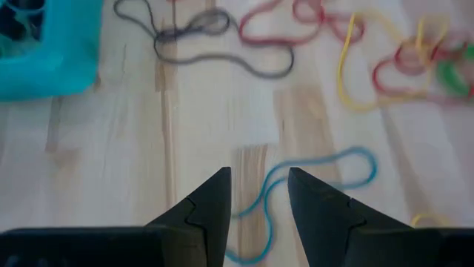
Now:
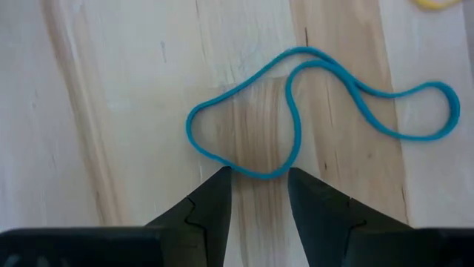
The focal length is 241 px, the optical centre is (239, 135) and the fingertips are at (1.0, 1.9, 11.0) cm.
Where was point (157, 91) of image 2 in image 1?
[206, 149]
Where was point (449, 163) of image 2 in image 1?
[375, 201]
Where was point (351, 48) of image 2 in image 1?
[309, 132]
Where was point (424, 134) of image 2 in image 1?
[357, 182]
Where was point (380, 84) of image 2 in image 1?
[327, 153]
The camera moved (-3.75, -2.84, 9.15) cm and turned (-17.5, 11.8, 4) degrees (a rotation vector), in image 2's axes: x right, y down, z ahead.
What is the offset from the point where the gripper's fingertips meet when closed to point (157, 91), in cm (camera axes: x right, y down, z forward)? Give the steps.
Same point in image 1: (206, 149)
Lens distortion: small
Without the rotation = (206, 149) rotated by (17.5, -11.8, -4) degrees = (150, 77)
Parallax in y = 77 - 91 = -14 px
Pixels from centre = 77 - 135 = -58 px
Depth = (focal length * move down - pixels from centre * move ahead) / parallax = (241 * (-2.84) - (-58) * 9.15) / (-14) = (-684.44 - (-530.7)) / (-14) = -153.74 / (-14) = 11.0 cm
Right of the camera = (x - centre x) * depth / focal length = (157 - 239) * 11.0 / 241 = -3.7 cm
Down from the camera = (y - centre y) * depth / focal length = (91 - 135) * 11.0 / 241 = -2.0 cm
From the fingertips = (right, down, depth) - fingertips = (-3.7, -2.0, 11.0) - (1.0, 1.9, 11.0) = (-4.7, -3.9, 0.0) cm
Between the fingers? no
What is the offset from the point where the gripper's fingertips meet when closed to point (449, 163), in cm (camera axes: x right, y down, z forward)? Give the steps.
Same point in image 1: (375, 201)
Lens distortion: small
Without the rotation = (375, 201) rotated by (17.5, -11.8, -4) degrees = (314, 116)
Parallax in x = 314 - 449 = -135 px
Pixels from centre = 314 - 239 = 75 px
Depth = (focal length * move right - pixels from centre * move ahead) / parallax = (241 * (-3.75) - 75 * 9.15) / (-135) = (-903.75 - 686.25) / (-135) = -1590 / (-135) = 11.8 cm
Right of the camera ~ 10.5 cm
Down from the camera ~ 1.4 cm
From the fingertips = (right, down, depth) - fingertips = (10.5, 1.4, 11.8) - (1.0, 1.9, 11.0) = (9.5, -0.5, 0.8) cm
Between the fingers? no
